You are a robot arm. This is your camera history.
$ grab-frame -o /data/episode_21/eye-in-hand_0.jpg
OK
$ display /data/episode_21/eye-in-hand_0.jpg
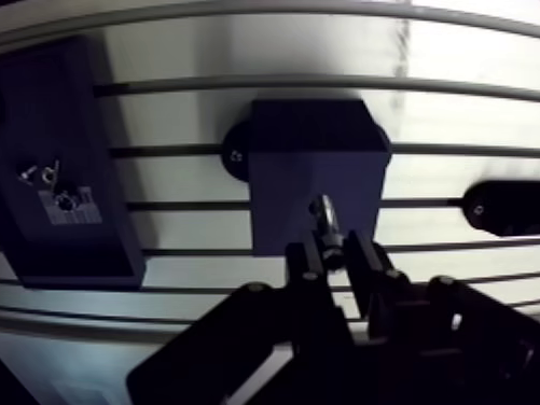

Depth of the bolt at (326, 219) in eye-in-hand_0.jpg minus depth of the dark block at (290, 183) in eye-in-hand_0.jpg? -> -32 millimetres
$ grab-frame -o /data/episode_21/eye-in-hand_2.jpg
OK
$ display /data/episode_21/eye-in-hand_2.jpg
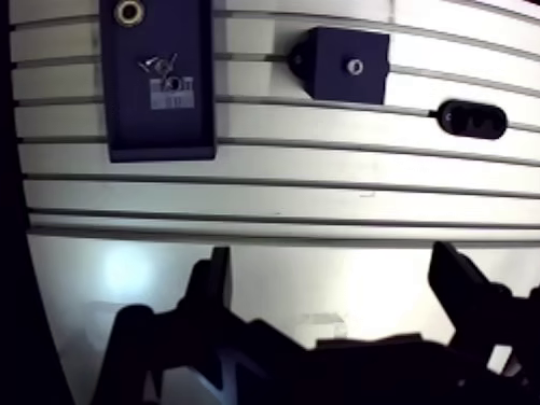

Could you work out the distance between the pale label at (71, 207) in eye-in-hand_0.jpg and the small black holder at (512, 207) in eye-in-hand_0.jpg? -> 351 millimetres
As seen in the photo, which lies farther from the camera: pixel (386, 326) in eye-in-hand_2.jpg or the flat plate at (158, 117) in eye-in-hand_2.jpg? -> Pixel (386, 326) in eye-in-hand_2.jpg
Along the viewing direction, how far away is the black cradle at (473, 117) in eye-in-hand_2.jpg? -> 452 millimetres
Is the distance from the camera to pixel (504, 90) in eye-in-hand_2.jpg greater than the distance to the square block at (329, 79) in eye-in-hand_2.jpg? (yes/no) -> Yes
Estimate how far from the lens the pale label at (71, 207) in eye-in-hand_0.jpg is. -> 297 millimetres
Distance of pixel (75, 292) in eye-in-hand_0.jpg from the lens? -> 386 millimetres
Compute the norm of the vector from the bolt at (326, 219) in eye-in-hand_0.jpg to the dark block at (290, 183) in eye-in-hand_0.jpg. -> 40 millimetres
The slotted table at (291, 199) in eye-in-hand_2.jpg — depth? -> 516 millimetres
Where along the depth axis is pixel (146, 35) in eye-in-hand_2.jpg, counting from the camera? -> 428 millimetres
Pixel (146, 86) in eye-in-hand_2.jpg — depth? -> 449 millimetres
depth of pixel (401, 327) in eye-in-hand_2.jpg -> 595 millimetres
